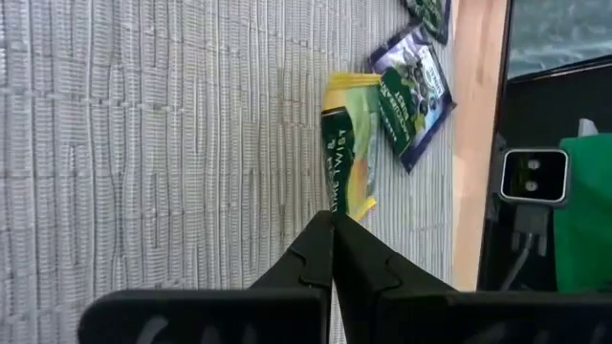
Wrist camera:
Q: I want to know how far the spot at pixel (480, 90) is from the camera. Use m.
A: about 0.251 metres
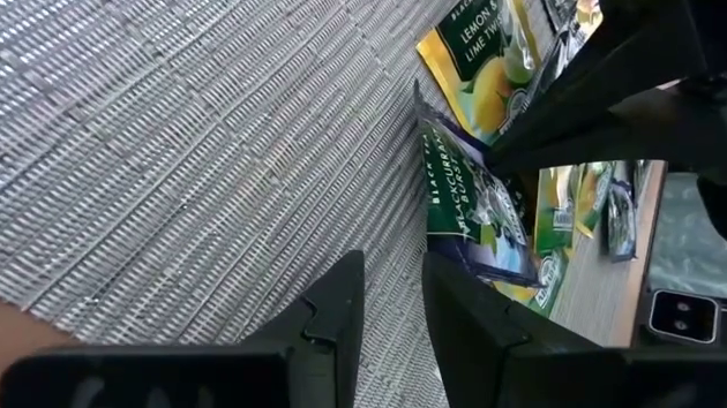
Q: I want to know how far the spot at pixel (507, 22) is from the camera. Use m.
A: about 0.165 metres
